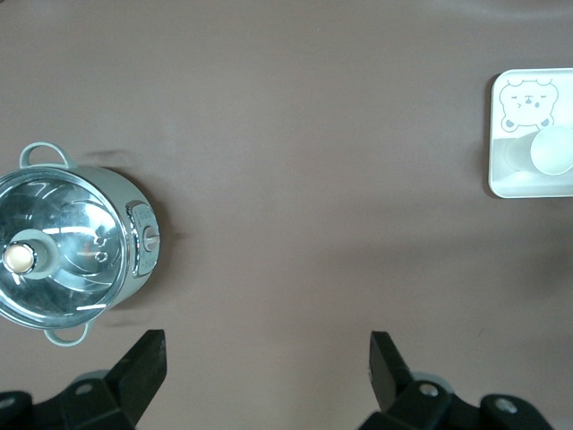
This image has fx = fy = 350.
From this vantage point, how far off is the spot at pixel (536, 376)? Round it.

From where the picture was taken, the spot at pixel (536, 376) is about 66 cm away.

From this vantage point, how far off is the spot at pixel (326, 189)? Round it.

From where the picture was taken, the spot at pixel (326, 189) is about 63 cm away.

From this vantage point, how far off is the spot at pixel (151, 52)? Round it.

From where the picture was taken, the spot at pixel (151, 52) is about 60 cm away.

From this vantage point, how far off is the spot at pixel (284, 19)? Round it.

From where the picture was taken, the spot at pixel (284, 19) is about 59 cm away.

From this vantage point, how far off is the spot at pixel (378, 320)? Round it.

From where the picture was taken, the spot at pixel (378, 320) is about 65 cm away.

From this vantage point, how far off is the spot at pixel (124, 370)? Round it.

From where the picture was taken, the spot at pixel (124, 370) is about 12 cm away.

